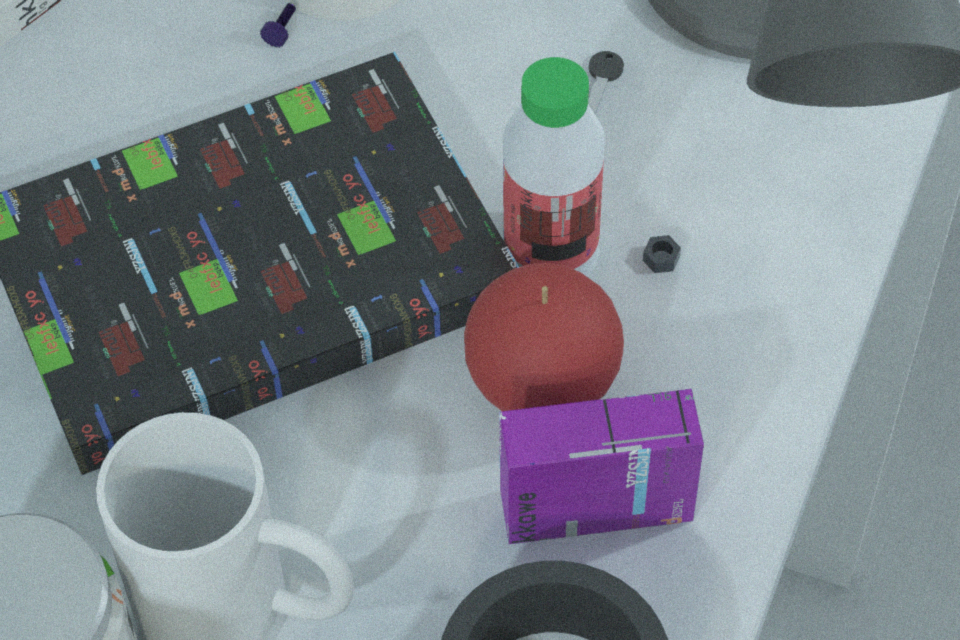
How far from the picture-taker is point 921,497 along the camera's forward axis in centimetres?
199.7

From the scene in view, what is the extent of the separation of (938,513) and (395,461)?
1.077m

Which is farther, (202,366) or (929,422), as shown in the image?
(929,422)

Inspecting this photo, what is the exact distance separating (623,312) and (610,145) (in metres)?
0.102

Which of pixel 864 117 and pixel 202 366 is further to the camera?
pixel 864 117

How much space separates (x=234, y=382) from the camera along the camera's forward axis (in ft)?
3.326

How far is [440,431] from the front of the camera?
1024 mm

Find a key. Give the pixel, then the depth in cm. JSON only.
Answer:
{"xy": [603, 74], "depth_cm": 113.8}

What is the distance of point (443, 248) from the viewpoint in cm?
105.4

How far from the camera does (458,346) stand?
1050 millimetres

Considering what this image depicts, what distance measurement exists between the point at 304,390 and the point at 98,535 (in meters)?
0.118

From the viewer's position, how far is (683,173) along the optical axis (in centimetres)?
110.6

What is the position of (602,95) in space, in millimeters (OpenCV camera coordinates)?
(63, -115, 1133)

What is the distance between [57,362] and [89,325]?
2.4cm

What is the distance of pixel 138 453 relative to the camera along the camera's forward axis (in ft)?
2.981

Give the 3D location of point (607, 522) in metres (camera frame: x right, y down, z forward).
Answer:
(0.057, 0.090, 0.985)

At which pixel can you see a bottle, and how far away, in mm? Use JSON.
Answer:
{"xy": [553, 169], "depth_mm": 990}

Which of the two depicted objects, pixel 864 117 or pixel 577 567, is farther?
pixel 864 117

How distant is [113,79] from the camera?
114.5 centimetres
